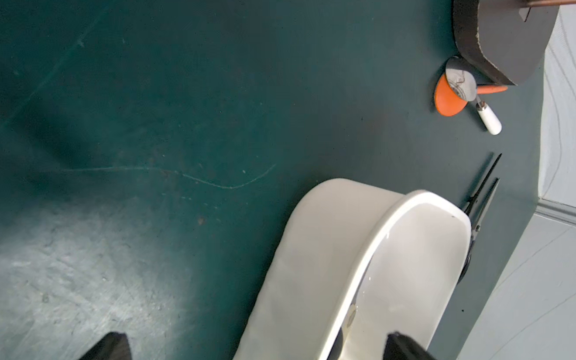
Operator: ok so the point at (269, 173) and the point at (523, 257), which one is further away from the camera in this shot
Robot: point at (523, 257)
Operator: Is the point at (193, 49) or is the box wall @ (296, 294) the farther one from the camera?
Robot: box wall @ (296, 294)
Operator: Which is closer: the point at (283, 68), the point at (383, 120)?
Robot: point at (283, 68)
Operator: Does the point at (459, 336) or the point at (441, 22) sit farther from the camera?
Robot: point at (459, 336)
